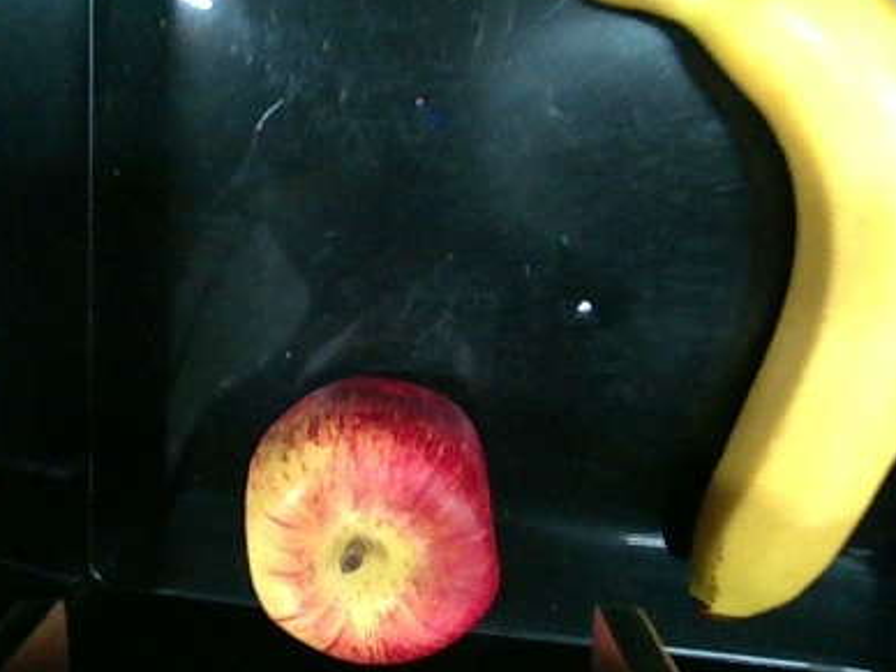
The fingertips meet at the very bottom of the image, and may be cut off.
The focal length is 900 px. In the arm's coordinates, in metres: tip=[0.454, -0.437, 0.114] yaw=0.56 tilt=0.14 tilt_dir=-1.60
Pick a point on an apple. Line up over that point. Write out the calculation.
Apple: at (370, 541)
Spot straight below the gripper: (360, 529)
Gap right in the image ≈ 0.002 m
Gap up in the image ≈ -0.002 m
Image right, in the arm's axes = (cos(yaw), sin(yaw)) = (cos(0.56), sin(0.56)) = (0.847, 0.531)
Image up, in the arm's axes = (-sin(yaw), cos(yaw)) = (-0.531, 0.847)
Move = gap right × image right + gap up × image up = 0.002 × (0.847, 0.531) + (-0.002) × (-0.531, 0.847) = (0.003, -0.001) m
Target = tip + move = (0.454, -0.437) + (0.003, -0.001) = (0.457, -0.438) m
Length of the move = √(0.003² + (-0.001)²) = 0.003 m
Lined up before moving (within 0.02 m)? 0.003 < 0.02, so yes
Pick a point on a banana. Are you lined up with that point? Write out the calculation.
Banana: at (857, 102)
Spot straight below the gripper: (360, 529)
Gap right in the image ≈ 0.118 m
Gap up in the image ≈ 0.098 m
Image right, in the arm's axes = (cos(yaw), sin(yaw)) = (cos(0.56), sin(0.56)) = (0.847, 0.531)
Image up, in the arm's axes = (-sin(yaw), cos(yaw)) = (-0.531, 0.847)
Move = gap right × image right + gap up × image up = 0.118 × (0.847, 0.531) + 0.098 × (-0.531, 0.847) = (0.048, 0.146) m
Target = tip + move = (0.454, -0.437) + (0.048, 0.146) = (0.502, -0.291) m
Length of the move = √(0.048² + 0.146²) = 0.154 m
Lined up (within 0.02 m)? 0.154 ≥ 0.02, so no
